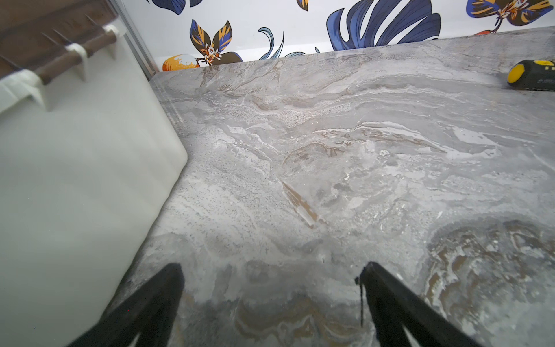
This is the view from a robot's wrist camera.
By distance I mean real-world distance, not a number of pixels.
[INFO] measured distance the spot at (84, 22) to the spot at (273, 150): 166 millimeters
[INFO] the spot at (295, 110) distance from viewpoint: 262 millimeters
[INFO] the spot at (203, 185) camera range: 203 millimeters
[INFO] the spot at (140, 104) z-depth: 150 millimeters
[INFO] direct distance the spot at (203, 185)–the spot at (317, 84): 217 millimeters
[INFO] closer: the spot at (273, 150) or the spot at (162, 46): the spot at (273, 150)
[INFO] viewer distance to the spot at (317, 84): 297 millimeters
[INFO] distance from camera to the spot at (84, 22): 105 millimeters
